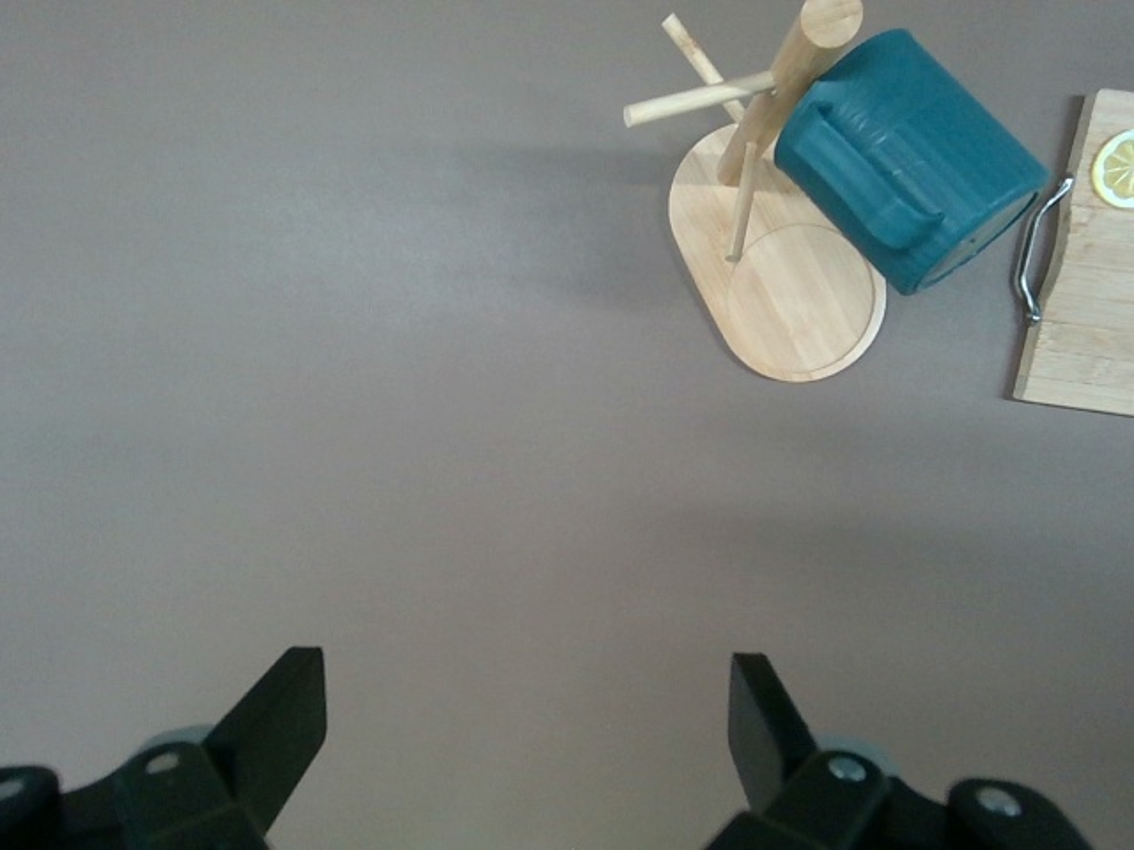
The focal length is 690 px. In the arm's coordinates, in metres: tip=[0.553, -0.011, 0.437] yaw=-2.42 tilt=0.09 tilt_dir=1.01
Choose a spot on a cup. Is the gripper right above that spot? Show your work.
Cup: at (909, 156)
Where the gripper would land: (603, 446)
Gap right in the image ≈ 0.143 m
Gap up in the image ≈ 0.162 m
Image right, in the arm's axes = (cos(yaw), sin(yaw)) = (cos(-2.42), sin(-2.42)) = (-0.751, -0.661)
Image up, in the arm's axes = (-sin(yaw), cos(yaw)) = (0.661, -0.751)
Move = gap right × image right + gap up × image up = 0.143 × (-0.751, -0.661) + 0.162 × (0.661, -0.751) = (0.000, -0.216) m
Goal = tip + move = (0.553, -0.011) + (0.000, -0.216) = (0.553, -0.227) m
Length of the move = √(0.000² + (-0.216)²) = 0.216 m
Lined up (within 0.02 m)? 0.216 ≥ 0.02, so no
